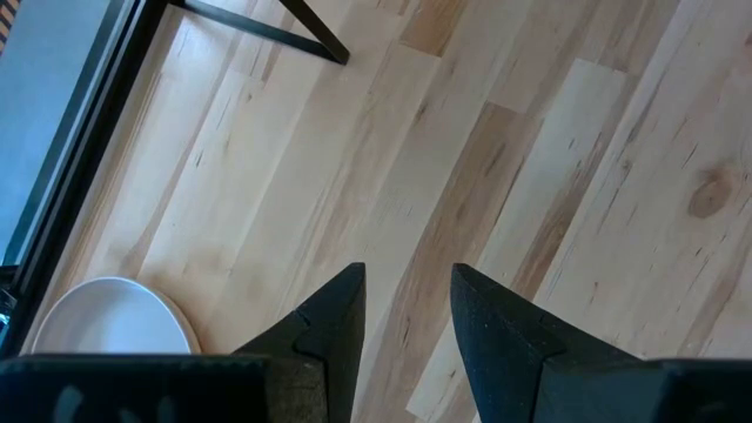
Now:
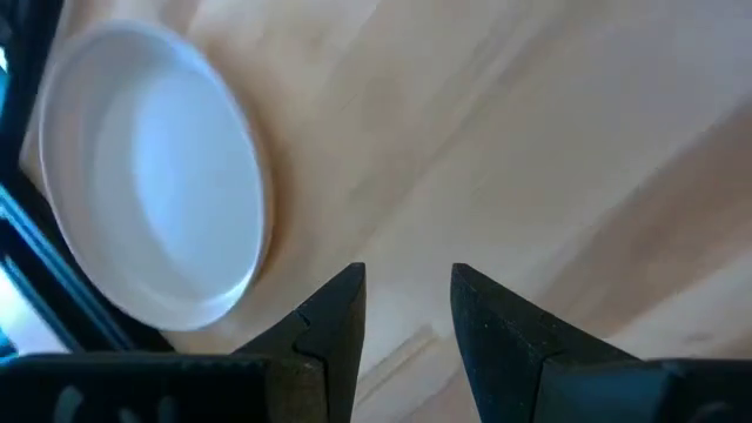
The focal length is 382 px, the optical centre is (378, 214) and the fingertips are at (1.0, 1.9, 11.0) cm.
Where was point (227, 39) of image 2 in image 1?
[163, 273]
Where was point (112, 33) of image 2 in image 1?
[88, 286]
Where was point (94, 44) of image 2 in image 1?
[75, 294]
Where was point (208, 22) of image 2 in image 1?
[151, 267]
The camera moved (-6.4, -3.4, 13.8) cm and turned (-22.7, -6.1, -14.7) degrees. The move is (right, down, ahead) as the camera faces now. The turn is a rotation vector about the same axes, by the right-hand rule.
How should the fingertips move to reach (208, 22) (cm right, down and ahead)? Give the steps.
Same point in image 1: (151, 267)
Lens distortion: small
With the camera's turn undone = (151, 267) rotated by (22.7, 6.1, 14.7) degrees = (206, 61)
Shift in y = 61 - 22 = 39 px
Pixels from centre = 61 - 214 = -153 px
Depth = (focal length × move down - pixels from centre × move ahead) / shift = (382 × (-3.4) - (-153) × 13.8) / 39 = (-1298.8 - (-2111.4)) / 39 = 812.6 / 39 = 20.8 cm
Right of the camera ≈ -9.4 cm
Down from the camera ≈ -10.6 cm
Offset = (right, down, depth) - fingertips = (-9.4, -10.6, 20.8) - (1.0, 1.9, 11.0) = (-10.4, -12.5, 9.8) cm
Would closing now pinch that exact spot? no
